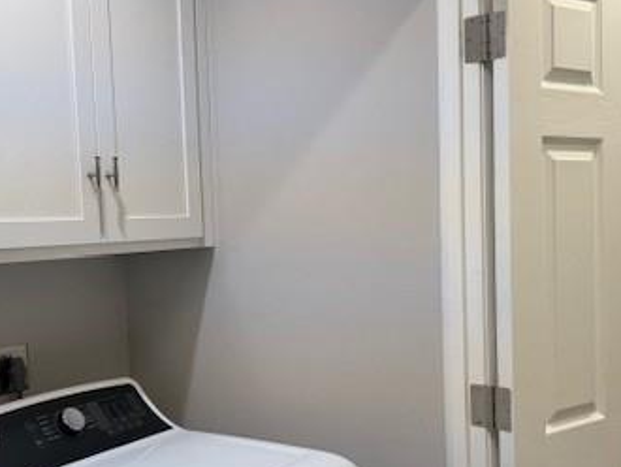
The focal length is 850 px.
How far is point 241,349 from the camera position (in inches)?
85.5

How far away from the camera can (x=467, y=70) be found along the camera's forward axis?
1.77 meters

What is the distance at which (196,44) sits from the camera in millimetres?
2146

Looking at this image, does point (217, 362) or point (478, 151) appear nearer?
point (478, 151)

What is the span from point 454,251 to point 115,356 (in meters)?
1.03

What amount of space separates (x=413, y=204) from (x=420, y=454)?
0.56m

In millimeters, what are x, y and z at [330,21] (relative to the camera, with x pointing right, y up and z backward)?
(41, 483, -1999)

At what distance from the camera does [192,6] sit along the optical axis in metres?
2.13

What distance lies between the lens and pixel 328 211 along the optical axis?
2.03m

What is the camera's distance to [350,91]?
1.98 meters

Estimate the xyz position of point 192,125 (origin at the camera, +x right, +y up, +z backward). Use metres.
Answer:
(-0.30, 0.27, -2.13)

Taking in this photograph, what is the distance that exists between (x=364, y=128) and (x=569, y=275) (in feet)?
1.77

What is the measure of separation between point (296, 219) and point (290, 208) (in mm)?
32

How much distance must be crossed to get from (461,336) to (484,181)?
1.05 feet

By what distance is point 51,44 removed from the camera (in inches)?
69.1

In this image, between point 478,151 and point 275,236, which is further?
point 275,236

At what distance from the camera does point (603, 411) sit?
1.91m

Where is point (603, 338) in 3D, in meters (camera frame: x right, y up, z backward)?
(0.62, -0.23, -1.91)

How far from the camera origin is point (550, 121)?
1.79 meters

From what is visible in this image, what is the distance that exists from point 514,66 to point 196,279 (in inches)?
38.0
